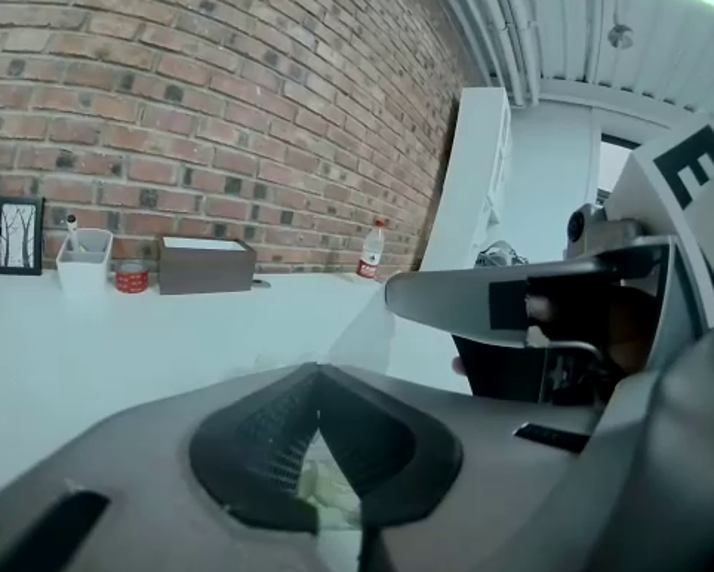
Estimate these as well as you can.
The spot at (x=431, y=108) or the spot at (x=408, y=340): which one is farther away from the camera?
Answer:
The spot at (x=431, y=108)
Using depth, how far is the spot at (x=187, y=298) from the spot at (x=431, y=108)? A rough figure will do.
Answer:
About 1.34 m
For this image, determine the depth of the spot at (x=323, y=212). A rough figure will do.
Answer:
About 0.70 m
